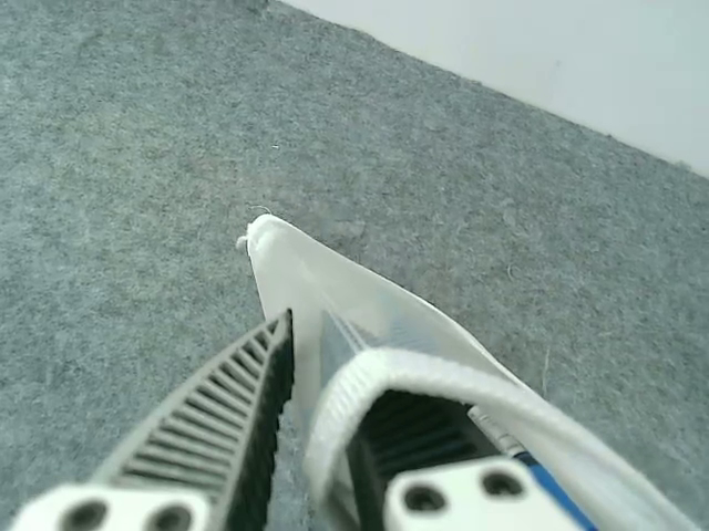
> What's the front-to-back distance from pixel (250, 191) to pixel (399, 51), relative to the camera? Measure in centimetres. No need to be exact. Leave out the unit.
8
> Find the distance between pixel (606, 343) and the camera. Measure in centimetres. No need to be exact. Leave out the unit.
30
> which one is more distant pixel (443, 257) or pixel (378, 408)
pixel (443, 257)
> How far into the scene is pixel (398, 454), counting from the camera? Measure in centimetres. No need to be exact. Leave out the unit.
9
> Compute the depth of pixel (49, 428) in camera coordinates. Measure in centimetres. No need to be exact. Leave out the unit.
23
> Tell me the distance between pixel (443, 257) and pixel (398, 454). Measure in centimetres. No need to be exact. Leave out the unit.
23
